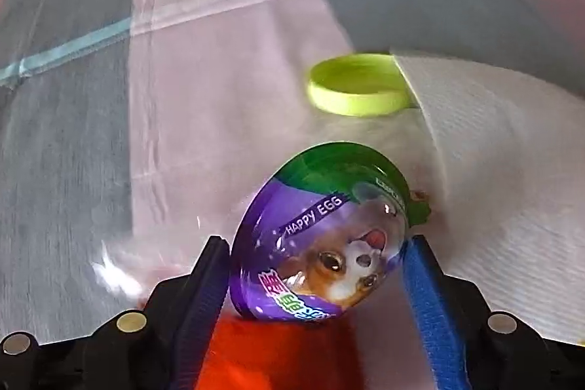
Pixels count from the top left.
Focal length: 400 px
Determine the physical width of the lime green lid.
Answer:
1.9 inches
